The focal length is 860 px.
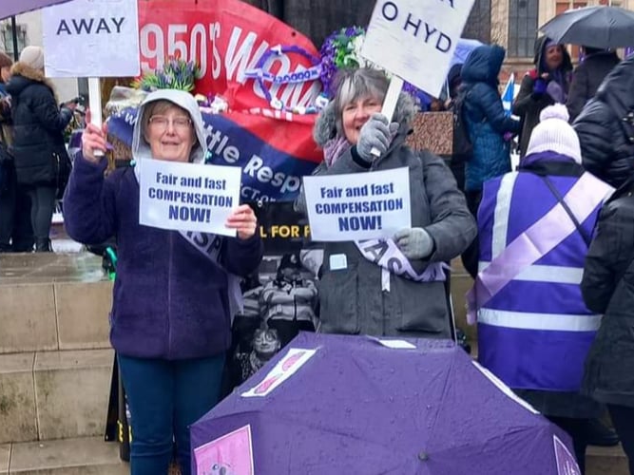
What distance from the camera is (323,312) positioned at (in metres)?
3.09

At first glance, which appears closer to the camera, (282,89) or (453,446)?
(453,446)

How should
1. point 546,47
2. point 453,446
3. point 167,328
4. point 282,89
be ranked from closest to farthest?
1. point 453,446
2. point 167,328
3. point 282,89
4. point 546,47

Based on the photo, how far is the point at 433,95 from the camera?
306 centimetres

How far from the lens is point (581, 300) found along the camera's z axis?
3.17 m

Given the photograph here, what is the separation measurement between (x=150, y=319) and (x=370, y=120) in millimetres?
1048

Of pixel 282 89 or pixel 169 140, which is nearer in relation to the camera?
pixel 169 140

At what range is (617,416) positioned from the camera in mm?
2863

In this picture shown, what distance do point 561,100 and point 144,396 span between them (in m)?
4.29

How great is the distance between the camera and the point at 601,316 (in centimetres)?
321

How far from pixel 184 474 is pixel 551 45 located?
457 cm

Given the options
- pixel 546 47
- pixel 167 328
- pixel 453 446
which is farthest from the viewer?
pixel 546 47

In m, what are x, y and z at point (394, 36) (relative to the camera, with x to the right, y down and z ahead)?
(0.28, -0.71, 3.03)

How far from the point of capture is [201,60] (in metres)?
3.98

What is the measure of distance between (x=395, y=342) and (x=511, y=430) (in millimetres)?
477

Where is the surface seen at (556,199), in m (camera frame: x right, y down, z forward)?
(0.89, -0.14, 3.18)

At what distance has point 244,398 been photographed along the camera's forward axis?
1.95 m

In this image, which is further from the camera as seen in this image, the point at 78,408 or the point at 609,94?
the point at 78,408

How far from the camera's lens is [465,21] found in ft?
9.94

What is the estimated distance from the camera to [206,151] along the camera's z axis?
339cm

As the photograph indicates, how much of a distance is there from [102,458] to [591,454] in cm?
232

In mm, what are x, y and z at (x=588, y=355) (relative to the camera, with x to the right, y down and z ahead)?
(924, 402, 2911)

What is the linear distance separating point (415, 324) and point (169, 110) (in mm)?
1152
